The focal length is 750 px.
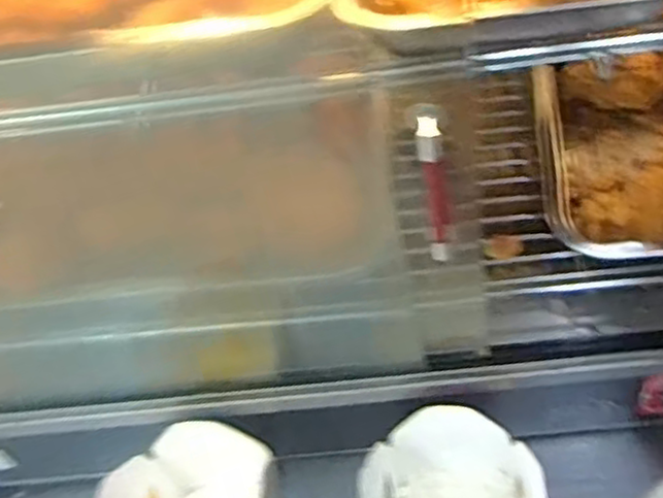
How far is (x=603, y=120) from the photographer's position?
0.636 m

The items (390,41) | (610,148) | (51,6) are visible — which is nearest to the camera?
(390,41)

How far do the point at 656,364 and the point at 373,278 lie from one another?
0.236 meters

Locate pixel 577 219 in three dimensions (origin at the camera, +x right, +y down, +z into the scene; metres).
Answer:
(0.180, -0.022, 0.526)

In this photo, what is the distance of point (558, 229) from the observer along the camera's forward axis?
0.523 metres

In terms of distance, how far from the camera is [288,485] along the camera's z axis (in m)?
0.668

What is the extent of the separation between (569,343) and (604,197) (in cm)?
13.3

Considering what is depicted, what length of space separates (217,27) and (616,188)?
29.3 centimetres

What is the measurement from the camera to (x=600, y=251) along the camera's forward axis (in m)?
0.503

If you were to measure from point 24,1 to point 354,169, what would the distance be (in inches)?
9.41

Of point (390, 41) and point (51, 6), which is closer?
point (390, 41)

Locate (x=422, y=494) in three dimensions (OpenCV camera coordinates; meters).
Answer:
(0.076, 0.201, 0.611)

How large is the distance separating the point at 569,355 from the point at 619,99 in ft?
0.740

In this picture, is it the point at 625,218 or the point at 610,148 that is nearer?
the point at 625,218

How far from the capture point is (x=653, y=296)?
56.2cm

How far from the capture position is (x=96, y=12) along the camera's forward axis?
0.500 metres

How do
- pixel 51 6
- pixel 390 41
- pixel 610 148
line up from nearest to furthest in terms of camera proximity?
pixel 390 41, pixel 51 6, pixel 610 148

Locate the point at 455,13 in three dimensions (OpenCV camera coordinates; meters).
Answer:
(0.071, -0.134, 0.417)

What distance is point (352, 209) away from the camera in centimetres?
57.7

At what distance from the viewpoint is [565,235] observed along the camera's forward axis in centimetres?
51.0

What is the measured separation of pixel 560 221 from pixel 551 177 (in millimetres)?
40

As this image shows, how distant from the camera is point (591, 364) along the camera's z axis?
1.900 ft
